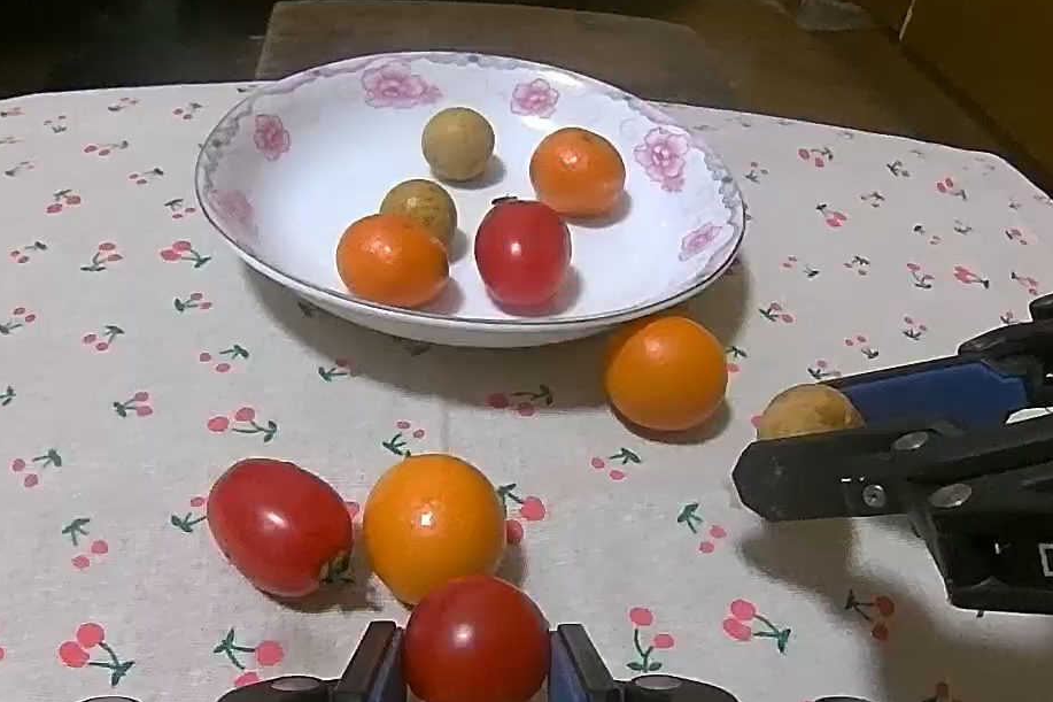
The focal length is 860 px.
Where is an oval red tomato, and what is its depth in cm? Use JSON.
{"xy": [281, 529], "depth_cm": 18.3}
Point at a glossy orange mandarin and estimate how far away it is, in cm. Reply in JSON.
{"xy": [434, 529], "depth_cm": 18.3}
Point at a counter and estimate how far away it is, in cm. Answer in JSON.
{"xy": [26, 388], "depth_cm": 22.8}
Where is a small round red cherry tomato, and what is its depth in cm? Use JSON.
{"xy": [477, 647], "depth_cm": 14.8}
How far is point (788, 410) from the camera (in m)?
0.189
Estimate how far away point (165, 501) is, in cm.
20.9
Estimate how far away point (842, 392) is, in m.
0.202
